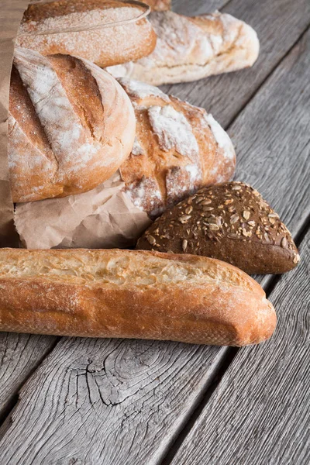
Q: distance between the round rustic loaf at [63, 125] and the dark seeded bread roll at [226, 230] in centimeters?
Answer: 17.5 centimeters
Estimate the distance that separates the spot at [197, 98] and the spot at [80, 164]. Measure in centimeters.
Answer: 31.6 centimeters
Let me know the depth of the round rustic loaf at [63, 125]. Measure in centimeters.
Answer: 72.1 centimeters
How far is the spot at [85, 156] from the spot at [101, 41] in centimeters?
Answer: 19.3 centimeters
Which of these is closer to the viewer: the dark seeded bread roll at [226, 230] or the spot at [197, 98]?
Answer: the dark seeded bread roll at [226, 230]
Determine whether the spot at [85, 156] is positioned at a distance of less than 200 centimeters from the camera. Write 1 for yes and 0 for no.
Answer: 1
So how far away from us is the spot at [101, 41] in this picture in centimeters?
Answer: 86.6 centimeters
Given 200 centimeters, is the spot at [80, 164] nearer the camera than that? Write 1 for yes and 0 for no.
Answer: 1
